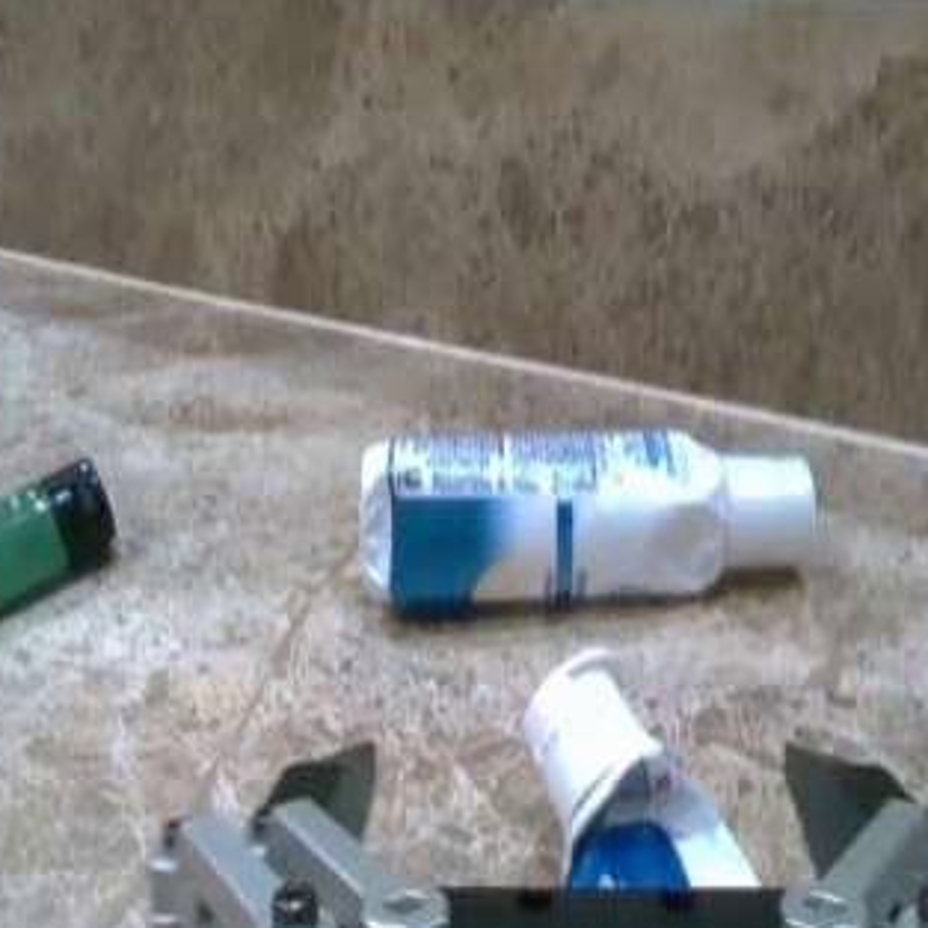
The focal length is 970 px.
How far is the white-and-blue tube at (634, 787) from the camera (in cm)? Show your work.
Actual size ≈ 2.9 cm
Edge pixels: (561, 832), (677, 761)
Size in the image = √((677 - 561)² + (832 - 761)²) = 136 px
Distance from the camera = focal length × actual size / size in the image = 970 × 2.9 / 136 = 20.7 cm
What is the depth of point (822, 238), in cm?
35.8
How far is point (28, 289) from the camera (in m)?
0.534
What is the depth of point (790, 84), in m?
0.347
